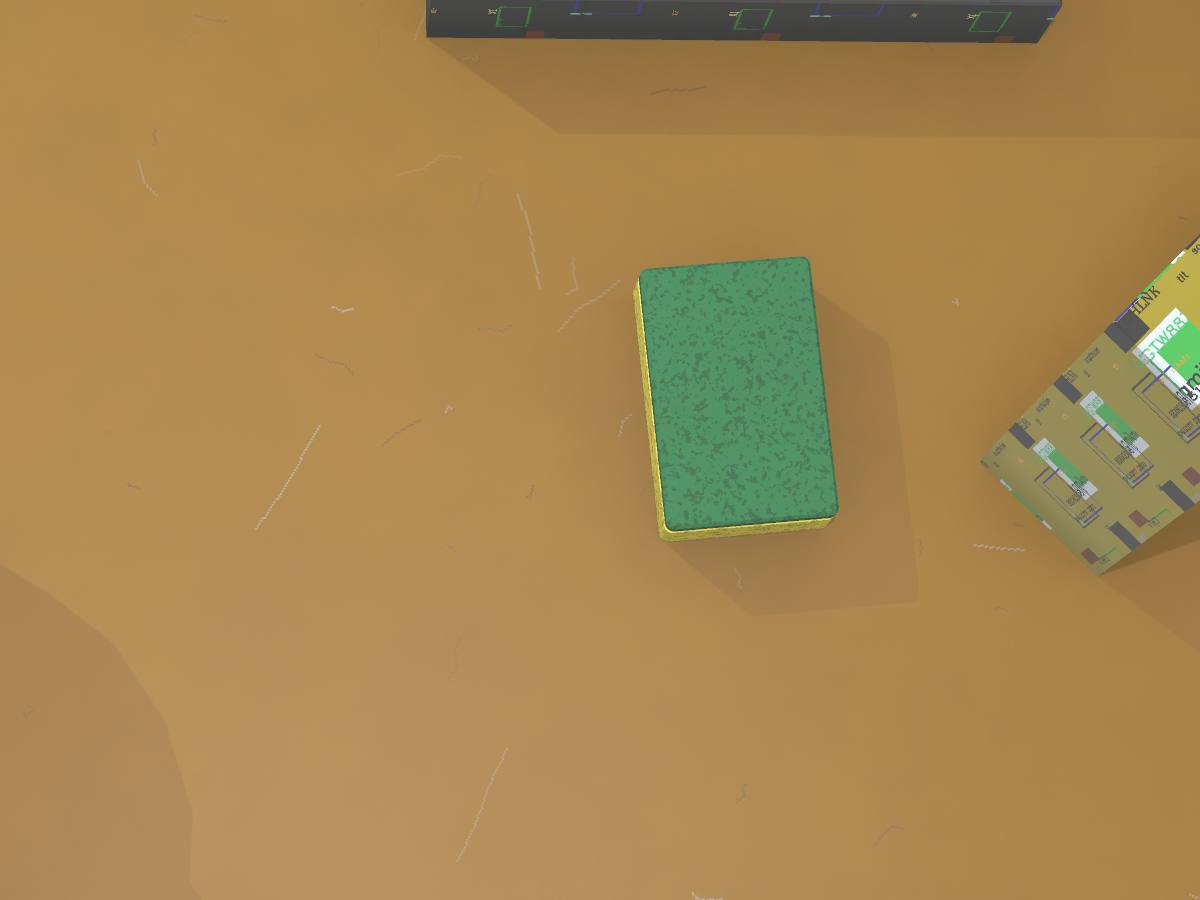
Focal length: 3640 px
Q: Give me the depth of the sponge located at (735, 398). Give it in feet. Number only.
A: 4.0
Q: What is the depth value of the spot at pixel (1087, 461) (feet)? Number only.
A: 3.8
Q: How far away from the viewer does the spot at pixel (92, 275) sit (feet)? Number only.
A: 4.1
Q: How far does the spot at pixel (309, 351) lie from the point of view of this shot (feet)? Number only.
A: 4.1
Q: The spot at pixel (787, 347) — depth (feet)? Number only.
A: 4.1
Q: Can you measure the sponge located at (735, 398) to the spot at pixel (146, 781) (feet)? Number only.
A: 0.8
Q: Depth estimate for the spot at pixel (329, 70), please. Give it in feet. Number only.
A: 4.2
